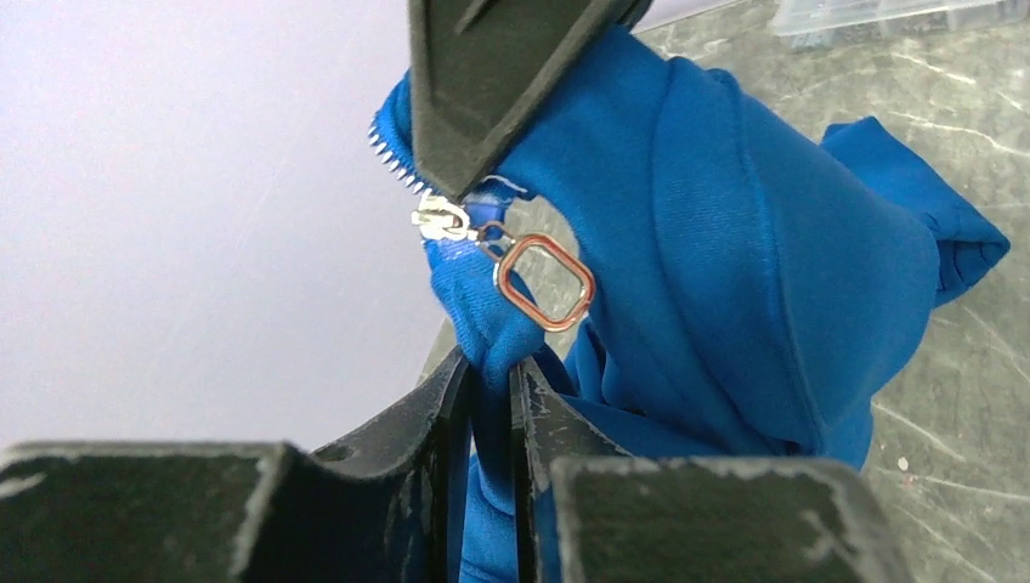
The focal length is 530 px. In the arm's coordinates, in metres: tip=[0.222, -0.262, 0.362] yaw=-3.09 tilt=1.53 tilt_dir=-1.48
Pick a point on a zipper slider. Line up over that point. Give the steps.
Zipper slider: at (441, 219)
Where the gripper would land: (824, 548)
Offset right in the picture ≈ 0.021 m, ignoring height (the point only appears left of the landing spot because of the viewpoint)
Offset up in the picture ≈ 0.010 m
Picture right, in the arm's axes = (cos(yaw), sin(yaw)) = (cos(-3.09), sin(-3.09)) = (-0.999, -0.052)
Picture up, in the arm's axes = (-sin(yaw), cos(yaw)) = (0.052, -0.999)
Move = offset right × picture right + offset up × picture up = 0.021 × (-0.999, -0.052) + 0.010 × (0.052, -0.999) = (-0.020, -0.011) m
Goal = tip + move = (0.222, -0.262) + (-0.020, -0.011) = (0.202, -0.273) m
Length of the move = √((-0.020)² + (-0.011)²) = 0.023 m
Lined up already (within 0.02 m)? 0.023 ≥ 0.02, so no
